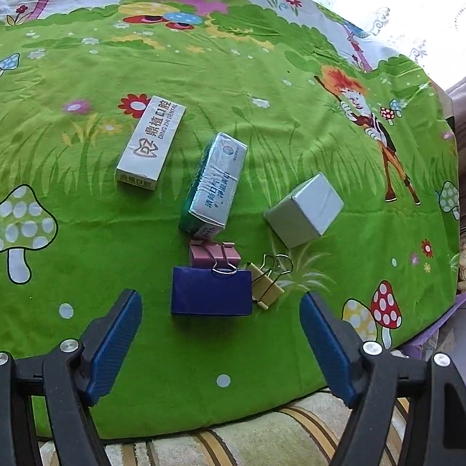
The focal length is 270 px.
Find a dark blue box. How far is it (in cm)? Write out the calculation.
Position in the image: (198, 290)
Endpoints: (172, 290), (251, 292)
Size in pixels = √((251 − 172)² + (292 − 290)²) = 79 px
Actual size ≈ 4.7 cm
Distance = focal length × actual size / size in pixels = 270 × 4.7 / 79 = 16.1 cm
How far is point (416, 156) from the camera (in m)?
0.35
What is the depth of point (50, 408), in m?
0.04
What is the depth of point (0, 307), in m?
0.12
